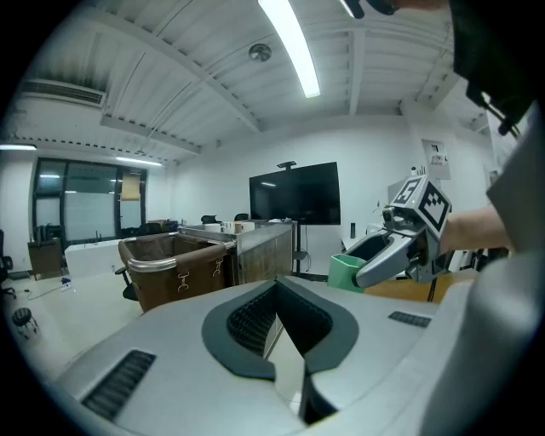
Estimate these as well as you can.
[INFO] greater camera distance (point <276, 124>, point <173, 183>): point <173, 183>
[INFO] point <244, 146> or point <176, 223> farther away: point <176, 223>
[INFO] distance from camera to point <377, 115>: 4.7 feet
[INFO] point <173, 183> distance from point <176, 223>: 4.8 feet
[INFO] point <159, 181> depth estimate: 10.5 feet
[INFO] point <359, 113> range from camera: 5.0 feet
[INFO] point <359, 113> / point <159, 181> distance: 17.4 feet
